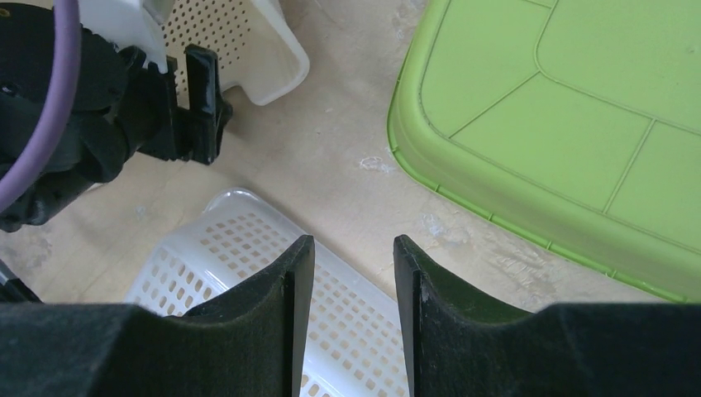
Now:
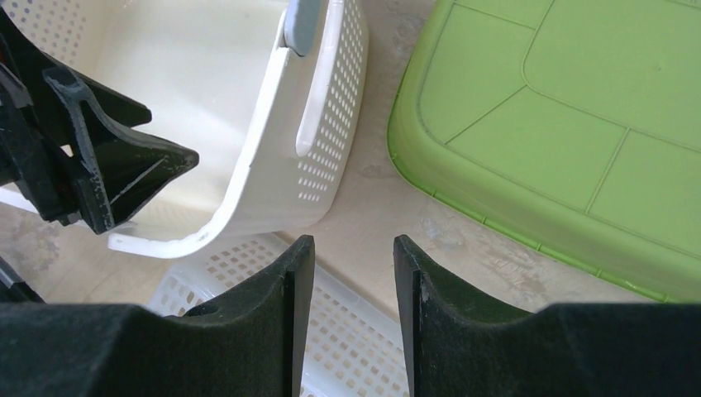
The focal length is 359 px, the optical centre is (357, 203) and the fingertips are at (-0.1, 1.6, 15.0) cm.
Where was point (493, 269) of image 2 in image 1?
[499, 268]
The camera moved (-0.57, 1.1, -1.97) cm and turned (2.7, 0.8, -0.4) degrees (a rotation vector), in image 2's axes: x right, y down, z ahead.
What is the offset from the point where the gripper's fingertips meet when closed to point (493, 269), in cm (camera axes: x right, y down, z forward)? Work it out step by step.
Match in image 1: (499, 268)
Lens distortion: small
Without the rotation = (499, 268) rotated by (-2.7, -0.8, 0.4) degrees = (494, 286)
Shift in y = 286 - 269 = 17 px
Pixels from centre = 286 - 203 = 83 px
Depth = (focal length * move down - pixels from centre * move ahead) / shift = (359 * 1.1 - 83 * (-1.97)) / 17 = (394.9 - (-163.51)) / 17 = 558.41 / 17 = 32.8 cm
Right of the camera = (x - centre x) * depth / focal length = (493 - 357) * 32.8 / 359 = 12.4 cm
Down from the camera = (y - centre y) * depth / focal length = (269 - 203) * 32.8 / 359 = 6.0 cm
Offset = (right, down, depth) - fingertips = (12.4, 6.0, 32.8) - (-0.1, 1.6, 15.0) = (12.5, 4.4, 17.8) cm
Between the fingers? no
